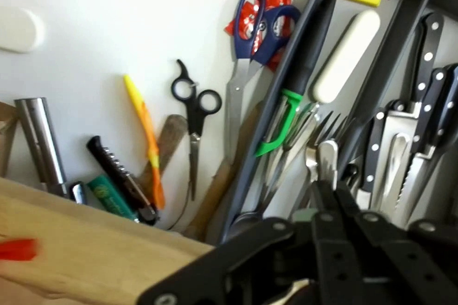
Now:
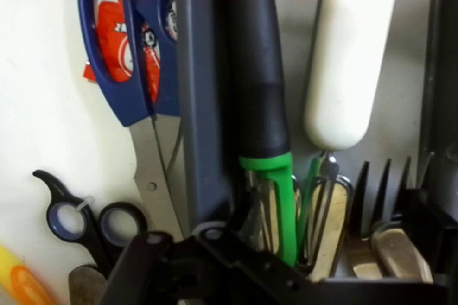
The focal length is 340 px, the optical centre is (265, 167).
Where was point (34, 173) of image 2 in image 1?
[177, 60]
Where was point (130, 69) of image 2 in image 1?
[248, 36]
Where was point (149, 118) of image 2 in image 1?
[249, 59]
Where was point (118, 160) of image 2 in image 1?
[221, 71]
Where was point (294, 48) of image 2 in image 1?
[318, 57]
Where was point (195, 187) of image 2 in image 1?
[270, 92]
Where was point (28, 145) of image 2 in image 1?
[178, 46]
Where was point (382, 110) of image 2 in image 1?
[340, 96]
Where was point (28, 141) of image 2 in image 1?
[179, 44]
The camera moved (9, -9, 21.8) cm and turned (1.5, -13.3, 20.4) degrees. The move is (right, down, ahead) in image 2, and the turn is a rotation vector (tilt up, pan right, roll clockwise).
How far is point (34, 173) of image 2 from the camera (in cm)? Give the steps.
Match in image 1: (177, 60)
Lens distortion: small
Without the rotation = (177, 60) rotated by (-1.5, 13.3, -20.4) degrees = (228, 96)
Disparity in x = 228 - 34 = 194 px
Pixels from centre = 228 - 265 = -37 px
Depth = (focal length × move right - pixels from centre × move ahead) / disparity = (340 × 9 - (-37) × 21.8) / 194 = (3060 - (-806.6)) / 194 = 3866.6 / 194 = 19.9 cm
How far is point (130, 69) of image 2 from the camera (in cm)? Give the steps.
Match in image 1: (248, 36)
Lens distortion: small
Without the rotation = (248, 36) rotated by (-1.5, 13.3, -20.4) degrees = (283, 46)
Disparity in x = 283 - 130 = 153 px
Pixels from centre = 283 - 265 = 18 px
Depth = (focal length × move right - pixels from centre × move ahead) / disparity = (340 × 9 - 18 × 21.8) / 153 = (3060 - 392.4) / 153 = 2667.6 / 153 = 17.4 cm
